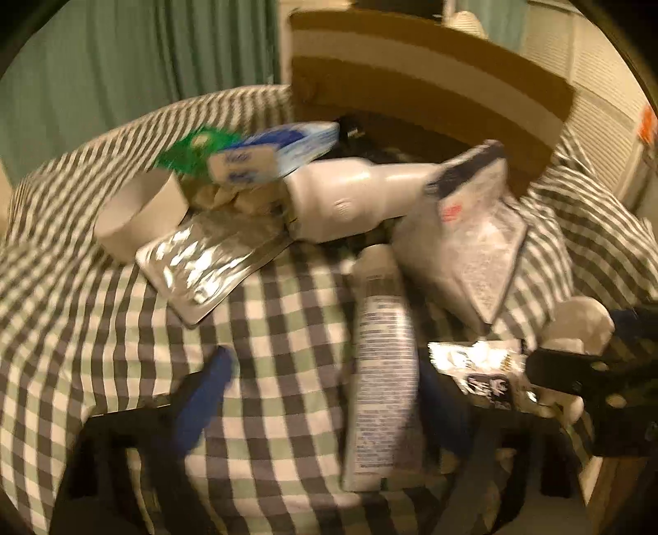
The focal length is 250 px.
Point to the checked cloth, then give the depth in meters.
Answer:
[288, 329], 0.120 meters

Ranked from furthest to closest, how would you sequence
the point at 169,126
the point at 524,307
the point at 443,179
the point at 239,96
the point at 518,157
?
1. the point at 239,96
2. the point at 169,126
3. the point at 518,157
4. the point at 524,307
5. the point at 443,179

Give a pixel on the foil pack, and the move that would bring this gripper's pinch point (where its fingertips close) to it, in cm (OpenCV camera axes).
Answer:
[206, 264], offset (-6.4, -4.5, 0.4)

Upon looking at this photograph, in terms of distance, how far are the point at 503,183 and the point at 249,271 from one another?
0.596 feet

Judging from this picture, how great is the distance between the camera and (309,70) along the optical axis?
0.18m

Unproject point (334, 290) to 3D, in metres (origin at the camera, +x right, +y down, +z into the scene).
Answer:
(0.008, 0.005, 0.132)

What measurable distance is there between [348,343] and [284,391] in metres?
0.04

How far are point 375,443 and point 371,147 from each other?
0.584 ft

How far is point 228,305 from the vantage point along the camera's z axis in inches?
4.95

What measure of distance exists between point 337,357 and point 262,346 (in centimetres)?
3.5

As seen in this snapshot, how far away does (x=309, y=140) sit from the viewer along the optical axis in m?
0.12

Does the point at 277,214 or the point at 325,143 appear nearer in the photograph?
the point at 325,143

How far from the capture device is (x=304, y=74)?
18.9cm

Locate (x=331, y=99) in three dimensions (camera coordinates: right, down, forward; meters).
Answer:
(0.012, -0.182, 0.205)

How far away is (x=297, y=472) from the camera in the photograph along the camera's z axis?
0.08 metres

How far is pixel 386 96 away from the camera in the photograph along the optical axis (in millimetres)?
179

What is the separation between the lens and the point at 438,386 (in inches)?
3.18

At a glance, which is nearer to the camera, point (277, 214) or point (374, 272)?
point (374, 272)

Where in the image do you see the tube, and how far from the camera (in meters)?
[383, 371], 0.100 meters

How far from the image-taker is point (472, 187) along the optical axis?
0.11 metres
